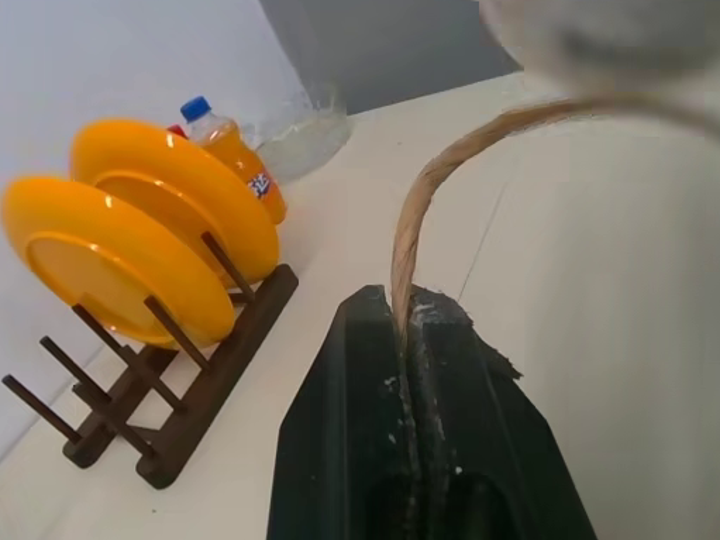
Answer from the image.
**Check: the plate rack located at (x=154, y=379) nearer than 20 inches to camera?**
yep

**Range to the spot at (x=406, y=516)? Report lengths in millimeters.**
Depth: 62 millimeters.

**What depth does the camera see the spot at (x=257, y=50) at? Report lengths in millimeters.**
About 758 millimeters from the camera.

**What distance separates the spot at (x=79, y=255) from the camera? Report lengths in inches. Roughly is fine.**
Looks like 14 inches.

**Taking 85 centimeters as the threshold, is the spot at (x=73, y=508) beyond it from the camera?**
nope

